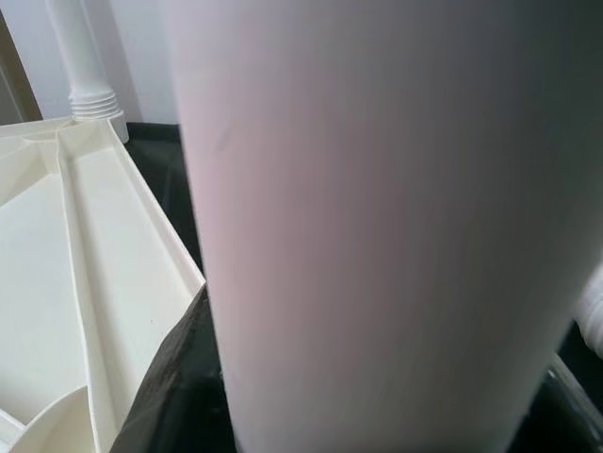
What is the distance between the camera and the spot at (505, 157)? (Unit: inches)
1.7
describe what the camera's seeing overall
A blurry, pale rounded object very close to the lens fills most of the view. To its left is an off-white plastic panel with a white post standing at its far corner, and there's dark material behind and below. Part of another white ribbed piece shows at the right edge.
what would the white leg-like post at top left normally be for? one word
Support
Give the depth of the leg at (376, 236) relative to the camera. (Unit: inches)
1.9
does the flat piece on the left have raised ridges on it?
Yes, it has raised ridges running across it.
